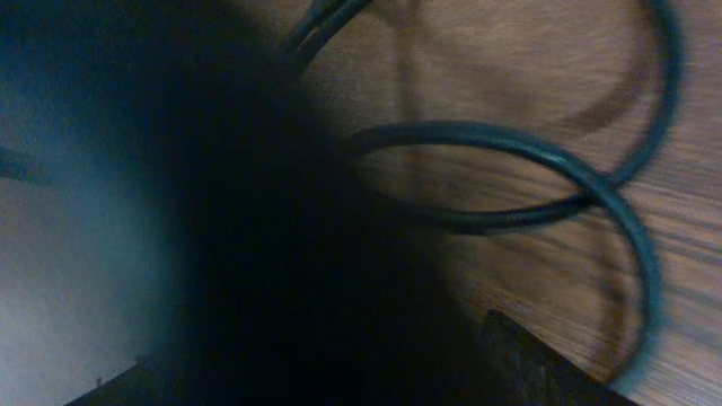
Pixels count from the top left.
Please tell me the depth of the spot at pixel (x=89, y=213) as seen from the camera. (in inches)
About 9.5 inches from the camera.
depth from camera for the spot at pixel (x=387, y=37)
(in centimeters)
Somewhere near 15.1 centimeters.
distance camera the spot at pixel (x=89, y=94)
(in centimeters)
It's 24.7 centimeters away.
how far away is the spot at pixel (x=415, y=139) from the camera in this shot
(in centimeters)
14.2 centimeters or so.
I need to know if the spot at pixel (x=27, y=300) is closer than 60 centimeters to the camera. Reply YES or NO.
YES
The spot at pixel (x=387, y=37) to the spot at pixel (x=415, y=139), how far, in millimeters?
That's roughly 46 millimeters.
